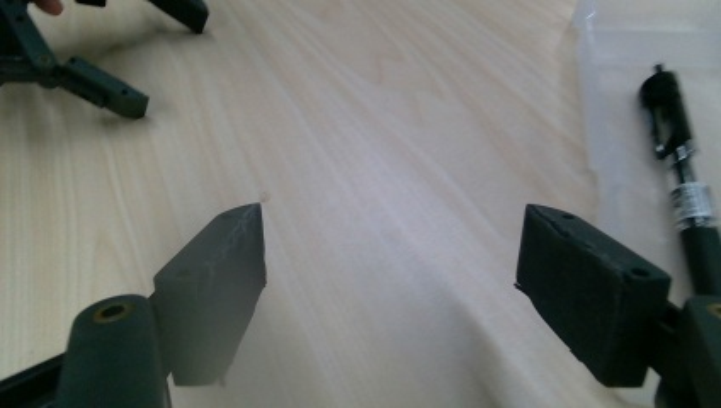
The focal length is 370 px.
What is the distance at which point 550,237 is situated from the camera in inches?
3.36

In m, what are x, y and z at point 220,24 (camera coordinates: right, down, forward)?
(-0.101, -0.129, 0.266)

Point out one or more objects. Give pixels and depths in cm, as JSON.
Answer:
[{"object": "case", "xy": [624, 58], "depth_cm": 20.2}, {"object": "pen", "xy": [684, 182], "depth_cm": 15.1}]

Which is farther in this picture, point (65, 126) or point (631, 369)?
point (65, 126)

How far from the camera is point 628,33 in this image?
0.695 ft

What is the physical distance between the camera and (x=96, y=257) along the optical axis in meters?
0.174

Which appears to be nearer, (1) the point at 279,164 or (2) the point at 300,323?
(2) the point at 300,323

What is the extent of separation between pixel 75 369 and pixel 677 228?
0.631 ft

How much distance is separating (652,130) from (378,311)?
15.4 cm

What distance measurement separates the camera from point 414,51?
225 mm

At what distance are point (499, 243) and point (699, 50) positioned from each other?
166 millimetres

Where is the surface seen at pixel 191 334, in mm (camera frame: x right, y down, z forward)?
(-31, 24, 67)

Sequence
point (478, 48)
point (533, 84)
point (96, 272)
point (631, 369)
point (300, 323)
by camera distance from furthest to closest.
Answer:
1. point (478, 48)
2. point (533, 84)
3. point (96, 272)
4. point (300, 323)
5. point (631, 369)

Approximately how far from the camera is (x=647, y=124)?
17.8 centimetres

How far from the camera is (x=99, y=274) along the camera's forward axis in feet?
0.556

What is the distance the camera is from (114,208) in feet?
0.620

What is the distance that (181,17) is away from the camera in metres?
0.253

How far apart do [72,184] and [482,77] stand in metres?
0.234
